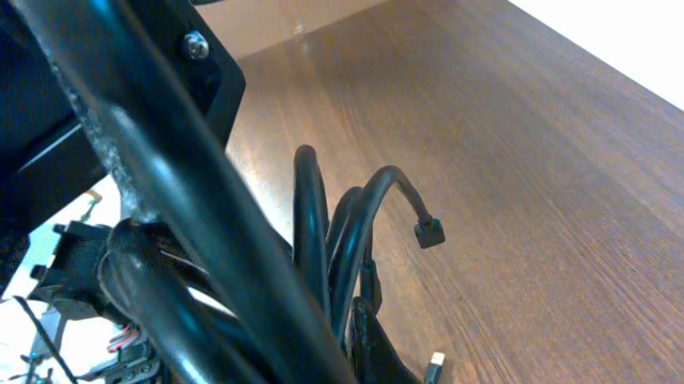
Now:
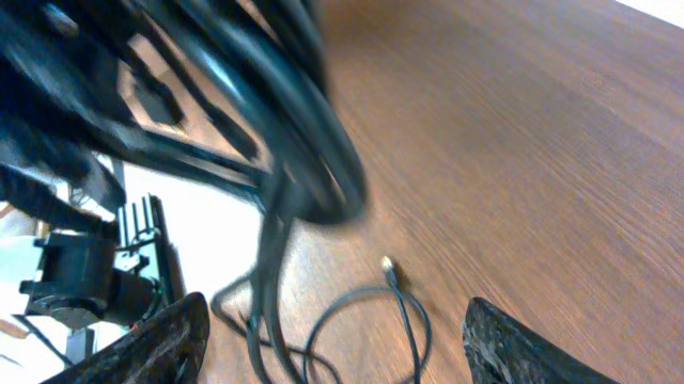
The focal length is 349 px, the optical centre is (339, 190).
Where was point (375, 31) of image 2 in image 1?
[415, 75]
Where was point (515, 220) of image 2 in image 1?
[532, 292]
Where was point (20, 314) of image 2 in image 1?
[23, 297]
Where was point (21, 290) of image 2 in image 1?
[33, 275]
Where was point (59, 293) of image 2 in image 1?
[68, 284]
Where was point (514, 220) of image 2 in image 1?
[531, 292]
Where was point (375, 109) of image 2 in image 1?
[405, 152]
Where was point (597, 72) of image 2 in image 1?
[630, 159]
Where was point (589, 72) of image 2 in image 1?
[622, 157]
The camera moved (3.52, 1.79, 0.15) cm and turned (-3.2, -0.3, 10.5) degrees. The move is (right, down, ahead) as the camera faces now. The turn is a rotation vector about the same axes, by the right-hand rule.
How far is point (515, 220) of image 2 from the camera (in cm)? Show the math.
In image 1: (532, 292)
Lens distortion: small
With the camera's turn undone = (532, 292) rotated by (3.2, 0.3, -10.5) degrees = (546, 235)
Shift in x = 546 - 515 = 31 px
Pixels from centre = 546 - 339 = 207 px
Depth = (focal length × move right - pixels from centre × move ahead) / shift = (349 × 3.52 - 207 × 0.15) / 31 = (1228.48 - 31.05) / 31 = 1197.43 / 31 = 38.6 cm
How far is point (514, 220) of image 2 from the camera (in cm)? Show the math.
In image 1: (531, 292)
Lens distortion: small
With the camera's turn undone = (531, 292) rotated by (3.2, 0.3, -10.5) degrees = (545, 235)
Shift in x = 545 - 514 = 31 px
Pixels from centre = 545 - 339 = 206 px
Depth = (focal length × move right - pixels from centre × move ahead) / shift = (349 × 3.52 - 206 × 0.15) / 31 = (1228.48 - 30.9) / 31 = 1197.58 / 31 = 38.6 cm
